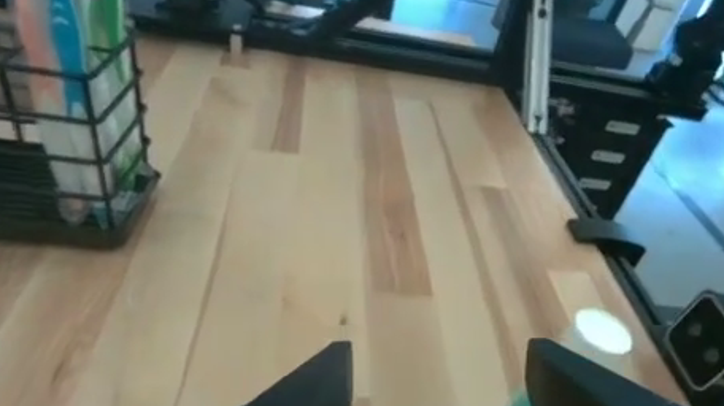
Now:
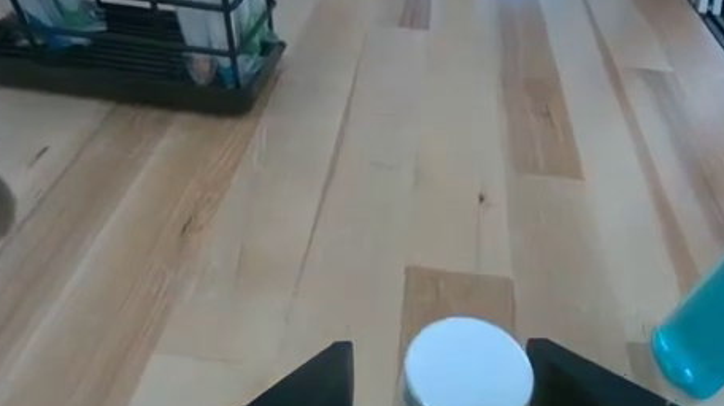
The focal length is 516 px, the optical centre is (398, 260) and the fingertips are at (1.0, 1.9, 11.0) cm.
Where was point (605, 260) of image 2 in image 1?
[449, 372]
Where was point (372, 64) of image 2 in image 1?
[245, 190]
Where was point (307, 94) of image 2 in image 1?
[182, 223]
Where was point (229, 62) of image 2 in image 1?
[103, 205]
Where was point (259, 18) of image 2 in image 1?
[134, 157]
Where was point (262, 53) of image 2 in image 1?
[137, 188]
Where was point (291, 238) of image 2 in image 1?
[165, 377]
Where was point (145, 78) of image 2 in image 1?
[12, 217]
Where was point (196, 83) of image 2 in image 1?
[67, 221]
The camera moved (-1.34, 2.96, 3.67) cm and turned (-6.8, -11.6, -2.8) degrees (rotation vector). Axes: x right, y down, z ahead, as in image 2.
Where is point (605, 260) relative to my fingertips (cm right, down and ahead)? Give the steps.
In image 1: (449, 372)
Lens distortion: small
Corrected for the turn = (449, 372) rotated by (6.8, 11.6, 2.8) degrees = (552, 317)
Parallax in y = 317 - 260 = 57 px
Pixels from centre = 317 - 260 = 57 px
Depth = (focal length * move down - pixels from centre * move ahead) / parallax = (516 * 2.96 - 57 * 3.67) / 57 = (1527.36 - 209.19) / 57 = 1318.17 / 57 = 23.1 cm
Right of the camera = (x - centre x) * depth / focal length = (605 - 398) * 23.1 / 516 = 9.3 cm
Down from the camera = (y - centre y) * depth / focal length = (260 - 260) * 23.1 / 516 = 0.0 cm
Offset = (right, down, depth) - fingertips = (9.3, 0.0, 23.1) - (1.0, 1.9, 11.0) = (8.3, -1.9, 12.1) cm
Is that point where the fingertips would close? no
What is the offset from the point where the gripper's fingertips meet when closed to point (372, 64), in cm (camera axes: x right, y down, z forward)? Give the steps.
In image 1: (245, 190)
Lens distortion: small
Corrected for the turn = (245, 190) rotated by (6.8, 11.6, 2.8) degrees = (356, 125)
Parallax in y = 125 - 64 = 61 px
Pixels from centre = 125 - 260 = -135 px
Depth = (focal length * move down - pixels from centre * move ahead) / parallax = (516 * 2.96 - (-135) * 3.67) / 61 = (1527.36 - (-495.45)) / 61 = 2022.81 / 61 = 33.2 cm
Right of the camera = (x - centre x) * depth / focal length = (372 - 398) * 33.2 / 516 = -1.7 cm
Down from the camera = (y - centre y) * depth / focal length = (64 - 260) * 33.2 / 516 = -12.6 cm
Offset = (right, down, depth) - fingertips = (-1.7, -12.6, 33.2) - (1.0, 1.9, 11.0) = (-2.7, -14.5, 22.2) cm
Is that point where the fingertips would close? no
